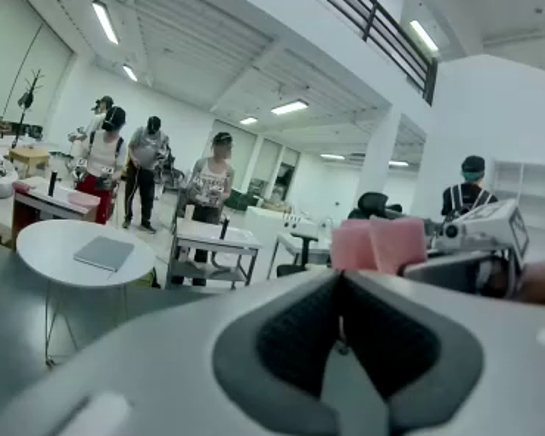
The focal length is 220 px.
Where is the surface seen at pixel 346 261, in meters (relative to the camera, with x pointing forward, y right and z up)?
(0.173, 0.057, -0.036)

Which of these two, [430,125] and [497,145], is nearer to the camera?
[497,145]

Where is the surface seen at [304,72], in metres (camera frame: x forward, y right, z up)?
(2.783, 0.373, 2.109)

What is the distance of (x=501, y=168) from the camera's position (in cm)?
175.7

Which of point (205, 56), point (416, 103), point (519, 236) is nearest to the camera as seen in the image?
point (519, 236)

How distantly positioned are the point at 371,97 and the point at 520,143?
2.11m

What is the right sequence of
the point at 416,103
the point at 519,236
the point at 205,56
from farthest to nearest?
the point at 205,56 → the point at 416,103 → the point at 519,236

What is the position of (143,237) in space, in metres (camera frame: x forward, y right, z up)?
(3.427, -1.953, -0.362)

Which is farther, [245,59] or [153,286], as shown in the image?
[245,59]

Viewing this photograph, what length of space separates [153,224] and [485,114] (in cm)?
564.0

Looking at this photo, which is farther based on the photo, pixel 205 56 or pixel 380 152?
pixel 205 56

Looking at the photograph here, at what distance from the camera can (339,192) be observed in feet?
21.82

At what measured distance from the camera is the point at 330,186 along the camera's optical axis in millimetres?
6674

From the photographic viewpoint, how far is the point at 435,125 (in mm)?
2663

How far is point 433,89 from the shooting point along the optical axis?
8.740 feet

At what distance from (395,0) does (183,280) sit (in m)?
5.09

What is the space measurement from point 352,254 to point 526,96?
3712mm

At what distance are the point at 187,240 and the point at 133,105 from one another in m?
5.84

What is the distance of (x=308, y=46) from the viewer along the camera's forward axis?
5.826 feet

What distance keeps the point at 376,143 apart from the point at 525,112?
85.21 inches

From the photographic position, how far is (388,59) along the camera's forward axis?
7.555ft

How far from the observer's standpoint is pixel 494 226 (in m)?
0.16

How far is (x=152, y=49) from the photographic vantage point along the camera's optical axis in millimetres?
3544
